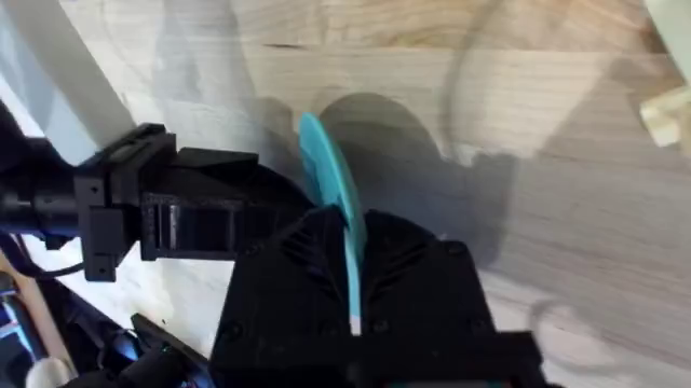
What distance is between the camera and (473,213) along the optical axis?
0.21 m

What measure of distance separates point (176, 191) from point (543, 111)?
183 mm

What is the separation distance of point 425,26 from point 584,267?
139 millimetres

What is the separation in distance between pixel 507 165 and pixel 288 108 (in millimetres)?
140

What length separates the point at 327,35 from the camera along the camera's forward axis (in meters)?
0.22

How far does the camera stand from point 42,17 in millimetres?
194

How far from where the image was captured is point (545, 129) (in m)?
0.18

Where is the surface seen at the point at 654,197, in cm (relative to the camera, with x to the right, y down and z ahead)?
(12.6, 0.4, 16.3)

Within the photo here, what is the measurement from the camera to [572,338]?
0.681 ft

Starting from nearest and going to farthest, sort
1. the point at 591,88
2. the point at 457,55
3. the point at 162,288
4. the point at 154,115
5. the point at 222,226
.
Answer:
1. the point at 591,88
2. the point at 457,55
3. the point at 222,226
4. the point at 154,115
5. the point at 162,288

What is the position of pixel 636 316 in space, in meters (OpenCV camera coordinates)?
(0.134, 0.060, 0.185)

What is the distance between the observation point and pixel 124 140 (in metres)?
0.23

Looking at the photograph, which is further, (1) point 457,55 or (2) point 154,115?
(2) point 154,115

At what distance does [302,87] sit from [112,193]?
120 mm

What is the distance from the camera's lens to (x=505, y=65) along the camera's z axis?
17.5cm

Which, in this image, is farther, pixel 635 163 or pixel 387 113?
pixel 387 113

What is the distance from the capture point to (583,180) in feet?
0.57
